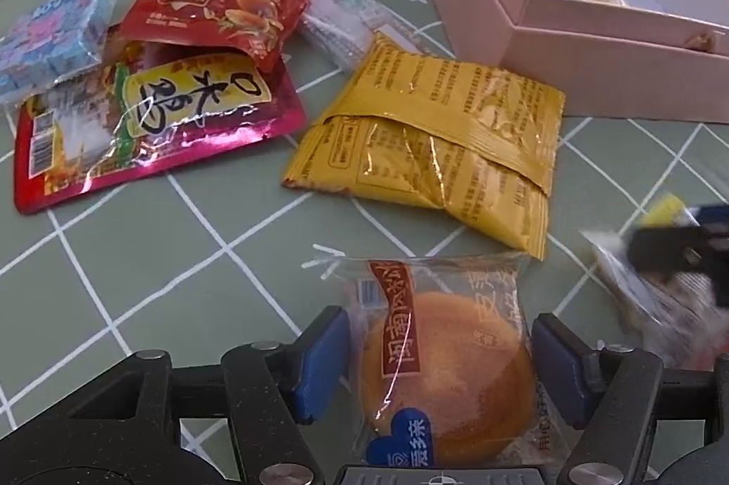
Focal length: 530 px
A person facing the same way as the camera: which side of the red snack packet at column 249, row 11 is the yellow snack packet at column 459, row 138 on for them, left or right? right
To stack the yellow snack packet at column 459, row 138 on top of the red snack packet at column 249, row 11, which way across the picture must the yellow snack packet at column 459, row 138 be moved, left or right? left
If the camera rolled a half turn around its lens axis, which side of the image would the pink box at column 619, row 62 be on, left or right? left
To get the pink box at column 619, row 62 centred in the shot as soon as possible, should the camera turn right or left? right
